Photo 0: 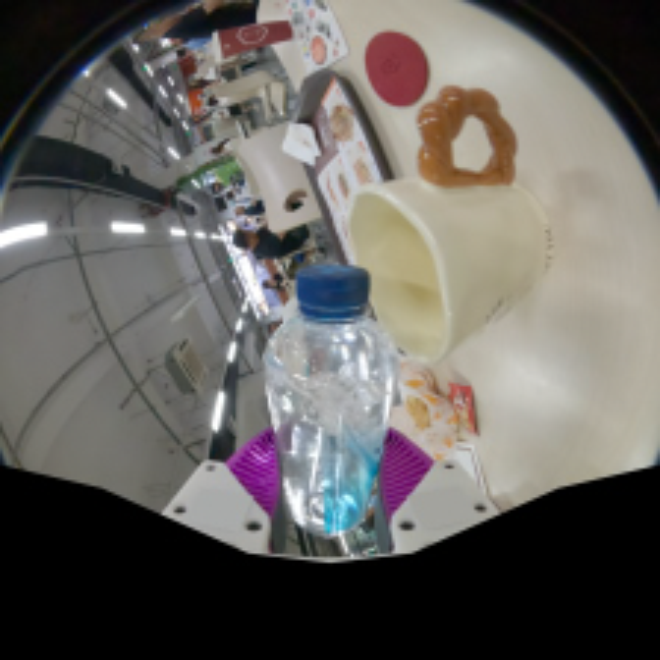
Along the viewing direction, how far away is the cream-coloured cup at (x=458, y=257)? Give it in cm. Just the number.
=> 7.6
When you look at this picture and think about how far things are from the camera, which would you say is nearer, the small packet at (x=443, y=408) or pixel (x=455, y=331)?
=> pixel (x=455, y=331)
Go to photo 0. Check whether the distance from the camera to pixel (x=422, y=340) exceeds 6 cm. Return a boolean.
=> True
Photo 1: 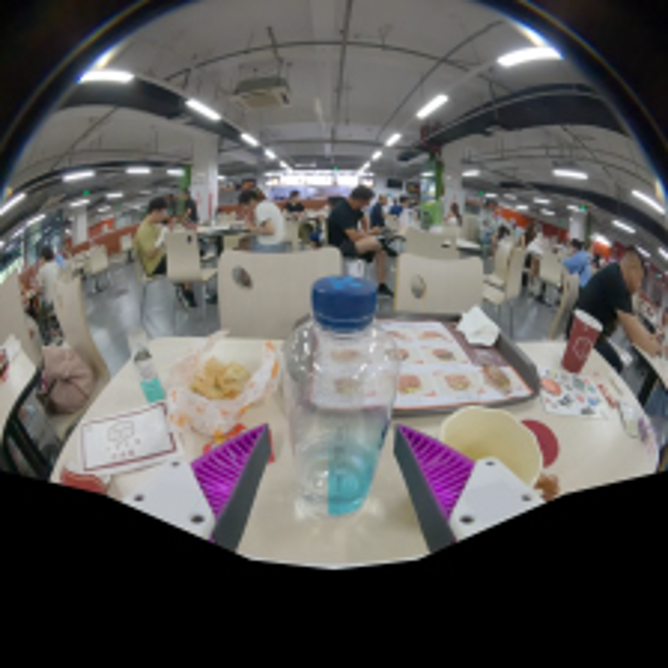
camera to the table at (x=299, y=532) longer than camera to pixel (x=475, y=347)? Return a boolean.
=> False
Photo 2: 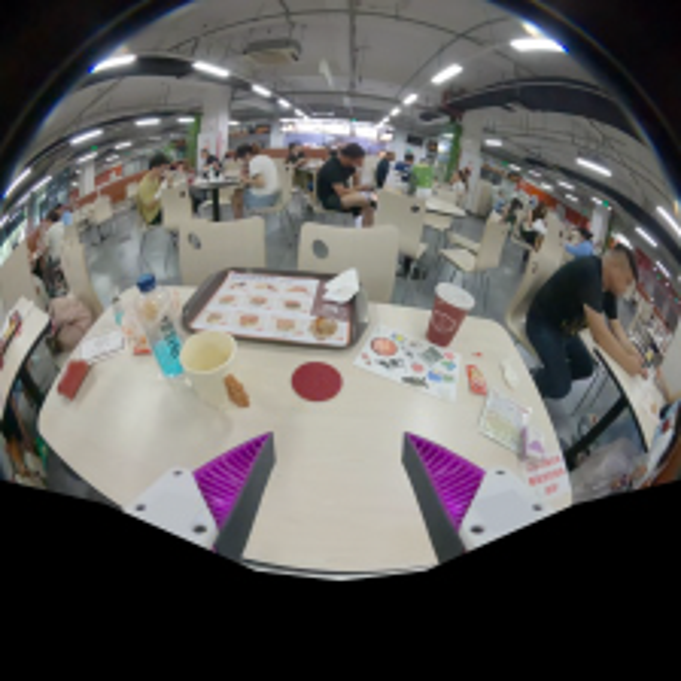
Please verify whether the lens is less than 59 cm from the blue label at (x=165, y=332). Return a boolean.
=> True
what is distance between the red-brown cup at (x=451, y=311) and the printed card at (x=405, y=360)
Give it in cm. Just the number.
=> 13.8
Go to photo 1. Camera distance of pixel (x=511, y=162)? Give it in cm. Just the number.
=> 421.1
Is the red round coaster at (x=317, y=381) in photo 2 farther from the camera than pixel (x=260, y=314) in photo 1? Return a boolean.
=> False
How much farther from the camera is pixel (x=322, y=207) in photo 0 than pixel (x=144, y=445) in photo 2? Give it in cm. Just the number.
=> 17.8
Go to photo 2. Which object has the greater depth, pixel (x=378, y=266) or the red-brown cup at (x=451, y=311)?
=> pixel (x=378, y=266)
